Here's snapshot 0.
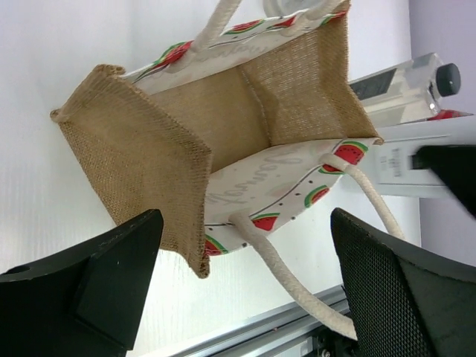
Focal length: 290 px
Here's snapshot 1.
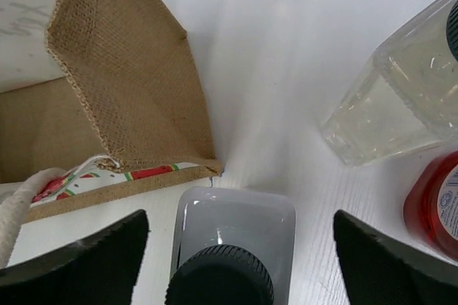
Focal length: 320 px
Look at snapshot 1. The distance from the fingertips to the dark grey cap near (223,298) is 57 mm.
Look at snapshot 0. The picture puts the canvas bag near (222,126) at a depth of 338 mm.
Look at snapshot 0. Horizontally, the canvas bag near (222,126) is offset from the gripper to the left.
